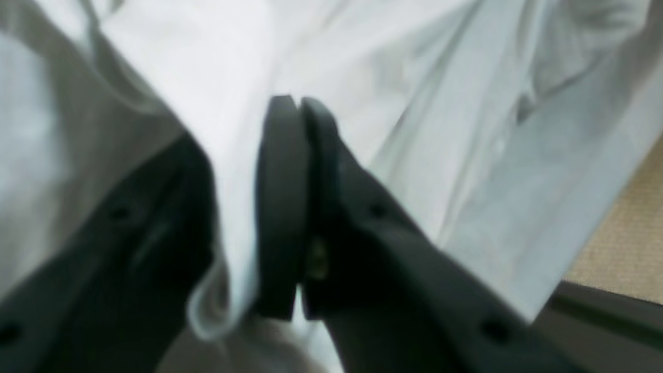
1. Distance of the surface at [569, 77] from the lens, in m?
0.204 m.
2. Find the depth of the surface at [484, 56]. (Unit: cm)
19.0 cm.
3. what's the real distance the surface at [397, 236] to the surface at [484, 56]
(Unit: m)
0.128 m.
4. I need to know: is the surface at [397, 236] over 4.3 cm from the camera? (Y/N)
Y.
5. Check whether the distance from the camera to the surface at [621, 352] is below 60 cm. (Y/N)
Y.
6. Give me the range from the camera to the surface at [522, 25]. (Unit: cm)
19.3 cm.
